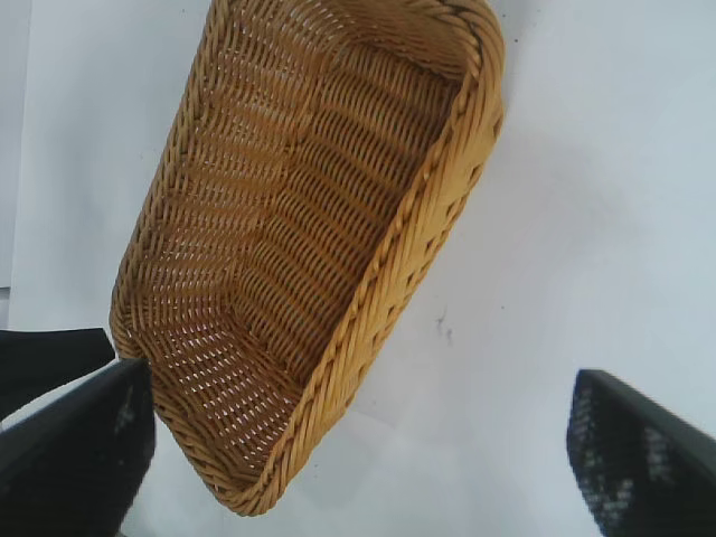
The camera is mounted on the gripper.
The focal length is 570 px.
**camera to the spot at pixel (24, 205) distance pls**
approx. 62.3 cm

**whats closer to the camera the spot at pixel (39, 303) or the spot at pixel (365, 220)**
the spot at pixel (365, 220)

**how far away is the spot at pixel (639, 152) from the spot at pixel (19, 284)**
approx. 62.7 cm

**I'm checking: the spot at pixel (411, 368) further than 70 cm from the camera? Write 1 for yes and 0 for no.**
0

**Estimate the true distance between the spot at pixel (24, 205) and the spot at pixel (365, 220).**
approx. 46.1 cm

